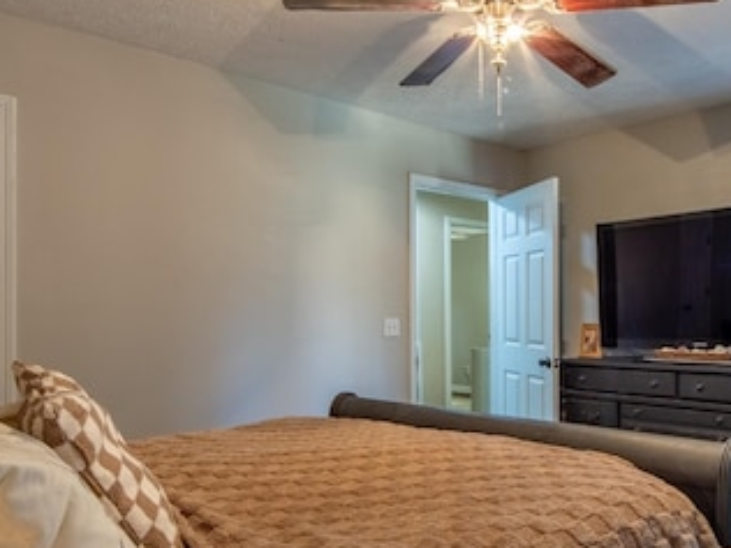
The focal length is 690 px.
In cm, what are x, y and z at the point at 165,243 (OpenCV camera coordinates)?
(-88, -13, 329)

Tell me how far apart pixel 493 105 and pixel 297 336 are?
168 centimetres

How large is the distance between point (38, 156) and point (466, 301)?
502 cm

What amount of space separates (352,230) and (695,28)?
2.01 meters

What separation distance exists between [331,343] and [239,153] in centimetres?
109

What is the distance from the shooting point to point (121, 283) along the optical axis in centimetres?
318

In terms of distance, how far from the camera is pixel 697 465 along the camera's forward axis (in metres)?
1.60

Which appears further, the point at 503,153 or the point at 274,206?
the point at 503,153

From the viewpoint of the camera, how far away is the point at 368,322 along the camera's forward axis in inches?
156

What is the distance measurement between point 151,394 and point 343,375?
103 cm

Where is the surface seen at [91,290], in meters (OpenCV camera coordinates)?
(-1.13, 0.07, 3.11)

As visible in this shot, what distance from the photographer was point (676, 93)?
3512 mm

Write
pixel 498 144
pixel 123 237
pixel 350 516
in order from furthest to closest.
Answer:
1. pixel 498 144
2. pixel 123 237
3. pixel 350 516

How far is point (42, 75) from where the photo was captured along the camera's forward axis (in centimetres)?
303

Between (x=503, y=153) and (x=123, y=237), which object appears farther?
(x=503, y=153)

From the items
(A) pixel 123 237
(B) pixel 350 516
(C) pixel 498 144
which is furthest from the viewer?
(C) pixel 498 144

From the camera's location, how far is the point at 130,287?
320 cm

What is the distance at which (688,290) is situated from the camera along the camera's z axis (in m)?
3.55

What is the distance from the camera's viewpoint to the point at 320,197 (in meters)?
3.79

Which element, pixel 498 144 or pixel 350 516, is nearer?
pixel 350 516

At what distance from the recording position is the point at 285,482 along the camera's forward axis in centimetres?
166

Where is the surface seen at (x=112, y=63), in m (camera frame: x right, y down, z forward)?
(-1.06, -0.90, 3.18)

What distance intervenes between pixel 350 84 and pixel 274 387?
1587 millimetres
